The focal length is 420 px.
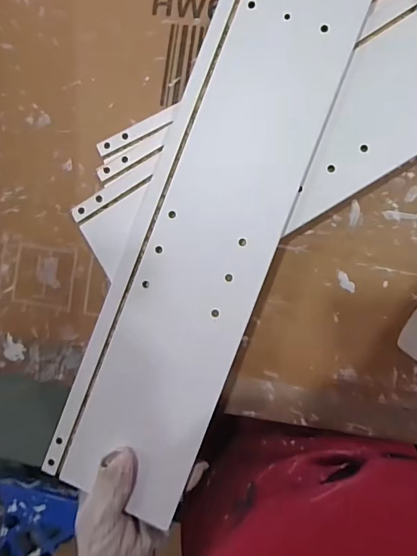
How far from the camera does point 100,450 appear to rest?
1.260 ft

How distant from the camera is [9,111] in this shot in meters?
0.409

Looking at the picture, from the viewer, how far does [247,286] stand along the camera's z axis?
354 millimetres

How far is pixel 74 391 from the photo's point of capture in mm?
390

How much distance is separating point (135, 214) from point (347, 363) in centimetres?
23.4

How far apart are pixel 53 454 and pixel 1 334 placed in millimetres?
131

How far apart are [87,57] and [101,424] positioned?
0.343 m

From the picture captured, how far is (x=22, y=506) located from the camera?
3.905 ft

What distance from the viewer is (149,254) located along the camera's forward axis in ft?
1.190

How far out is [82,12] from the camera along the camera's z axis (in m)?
0.389

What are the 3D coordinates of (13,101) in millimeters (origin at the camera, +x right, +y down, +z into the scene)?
(-198, -180, 408)

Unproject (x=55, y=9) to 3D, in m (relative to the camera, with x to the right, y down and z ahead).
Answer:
(-0.155, -0.272, 0.390)

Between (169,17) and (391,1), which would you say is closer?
(391,1)

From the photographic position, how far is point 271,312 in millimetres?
401

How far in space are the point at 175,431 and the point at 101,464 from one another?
0.065m

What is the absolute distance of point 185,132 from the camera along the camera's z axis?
13.54 inches

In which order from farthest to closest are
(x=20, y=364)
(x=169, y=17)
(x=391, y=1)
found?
(x=20, y=364)
(x=169, y=17)
(x=391, y=1)

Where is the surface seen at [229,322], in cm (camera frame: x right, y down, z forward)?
(1.8, 3.4, 36.0)

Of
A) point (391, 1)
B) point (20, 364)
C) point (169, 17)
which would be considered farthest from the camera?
point (20, 364)

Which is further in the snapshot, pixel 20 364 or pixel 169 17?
pixel 20 364

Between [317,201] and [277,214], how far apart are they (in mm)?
38

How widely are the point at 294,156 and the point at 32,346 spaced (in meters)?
0.317
